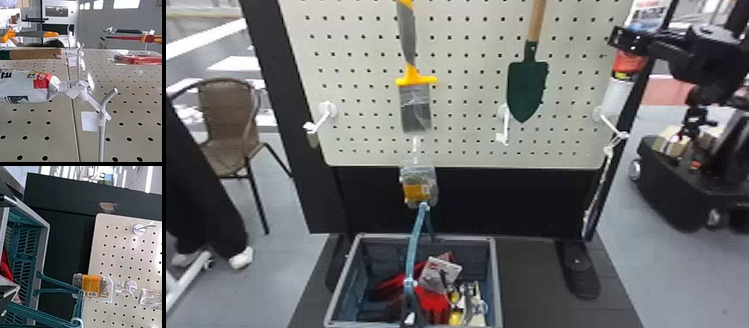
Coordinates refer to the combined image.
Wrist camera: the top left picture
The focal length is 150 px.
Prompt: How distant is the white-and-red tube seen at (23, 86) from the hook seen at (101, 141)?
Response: 8.0 cm.

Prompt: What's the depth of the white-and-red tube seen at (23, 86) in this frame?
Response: 10.0 cm.

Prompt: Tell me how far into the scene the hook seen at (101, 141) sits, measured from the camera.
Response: 12.7 cm.

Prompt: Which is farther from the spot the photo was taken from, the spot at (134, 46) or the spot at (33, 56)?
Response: The spot at (134, 46).

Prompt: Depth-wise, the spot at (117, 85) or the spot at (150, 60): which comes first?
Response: The spot at (150, 60).

